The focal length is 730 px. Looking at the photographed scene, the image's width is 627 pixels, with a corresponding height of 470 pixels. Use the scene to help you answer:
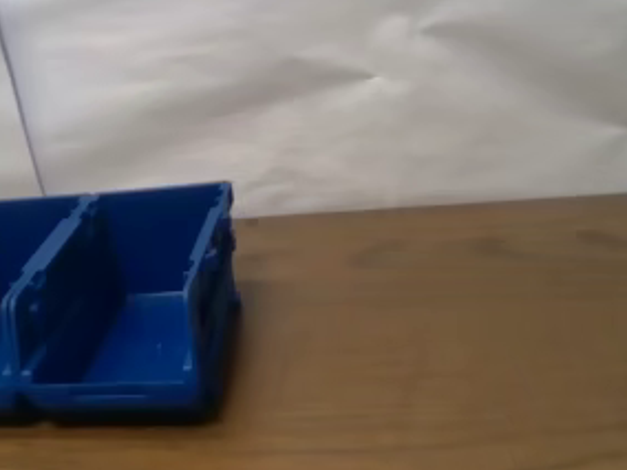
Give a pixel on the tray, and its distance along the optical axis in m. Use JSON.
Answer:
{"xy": [146, 351], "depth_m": 0.443}

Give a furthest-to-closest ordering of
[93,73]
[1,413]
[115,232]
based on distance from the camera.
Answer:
[93,73]
[115,232]
[1,413]

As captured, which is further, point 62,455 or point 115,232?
point 115,232

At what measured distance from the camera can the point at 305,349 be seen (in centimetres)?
44.1

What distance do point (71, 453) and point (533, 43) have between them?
1.409ft

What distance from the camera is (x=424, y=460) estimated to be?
0.35 meters

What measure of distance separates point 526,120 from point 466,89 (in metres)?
0.05

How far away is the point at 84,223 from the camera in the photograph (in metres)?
0.45

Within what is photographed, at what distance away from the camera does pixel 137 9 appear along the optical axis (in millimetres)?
554

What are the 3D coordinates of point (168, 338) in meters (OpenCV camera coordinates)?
(-0.093, 0.067, 0.455)

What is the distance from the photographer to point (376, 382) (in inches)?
16.03

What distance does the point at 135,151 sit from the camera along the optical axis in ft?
1.97

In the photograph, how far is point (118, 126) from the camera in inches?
23.36

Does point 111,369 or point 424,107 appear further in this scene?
point 424,107

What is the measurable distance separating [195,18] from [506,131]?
0.830 ft

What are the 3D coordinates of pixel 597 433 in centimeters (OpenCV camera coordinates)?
(13.6, 9.7, 36.1)

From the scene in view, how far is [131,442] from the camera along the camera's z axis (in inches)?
14.59

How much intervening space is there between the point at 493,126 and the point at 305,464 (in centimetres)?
33.6
